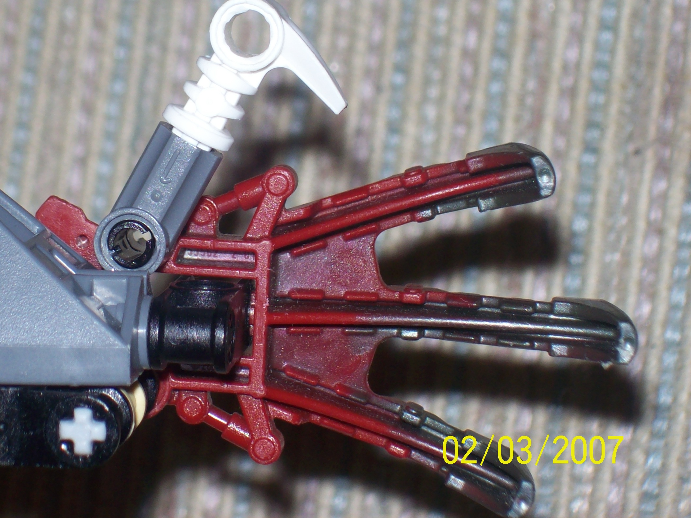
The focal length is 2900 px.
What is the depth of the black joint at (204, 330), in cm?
30.0
